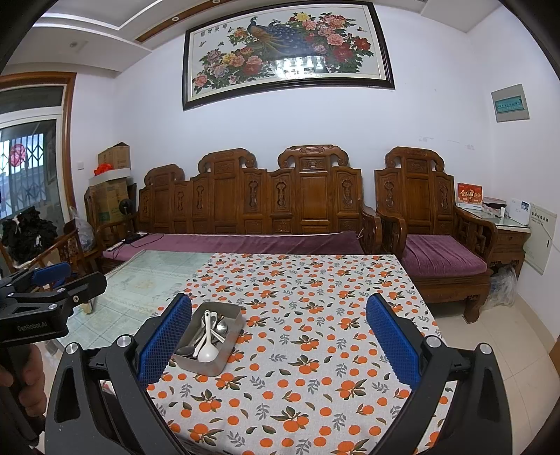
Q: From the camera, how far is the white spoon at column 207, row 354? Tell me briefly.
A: Its depth is about 1.3 feet.
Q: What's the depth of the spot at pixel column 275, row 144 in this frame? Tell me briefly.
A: The spot at pixel column 275, row 144 sits about 5.1 feet away.
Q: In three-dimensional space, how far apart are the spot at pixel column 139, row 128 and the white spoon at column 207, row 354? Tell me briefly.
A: ~7.8 feet
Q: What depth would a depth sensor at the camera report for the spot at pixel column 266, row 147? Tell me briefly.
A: 5.2 feet from the camera.
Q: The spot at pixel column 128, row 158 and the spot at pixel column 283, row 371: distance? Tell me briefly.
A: My estimate is 8.3 feet.
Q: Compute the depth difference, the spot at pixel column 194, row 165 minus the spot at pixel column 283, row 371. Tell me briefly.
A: by 4.5 feet
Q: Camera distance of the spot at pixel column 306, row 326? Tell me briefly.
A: Its depth is about 1.7 feet.
